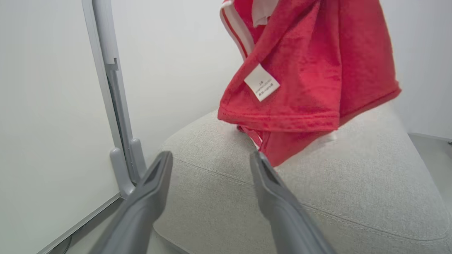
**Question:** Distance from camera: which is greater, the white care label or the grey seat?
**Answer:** the grey seat

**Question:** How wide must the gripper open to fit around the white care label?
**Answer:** around 29mm

